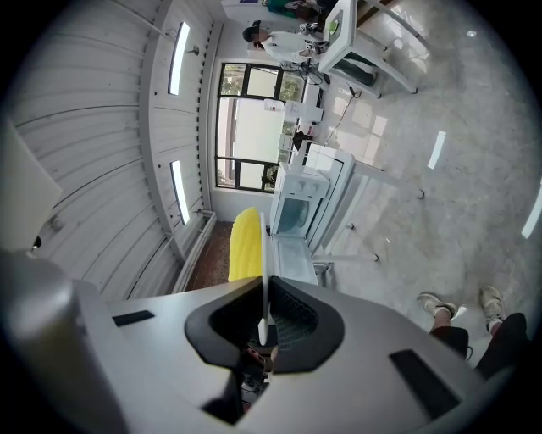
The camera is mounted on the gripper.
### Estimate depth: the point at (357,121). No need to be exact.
50 in.

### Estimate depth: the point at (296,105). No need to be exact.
86 in.

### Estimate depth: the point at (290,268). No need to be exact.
26 in.

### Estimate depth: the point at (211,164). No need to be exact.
130 in.

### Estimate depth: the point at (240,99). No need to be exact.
99 in.

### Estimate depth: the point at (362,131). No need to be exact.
47 in.

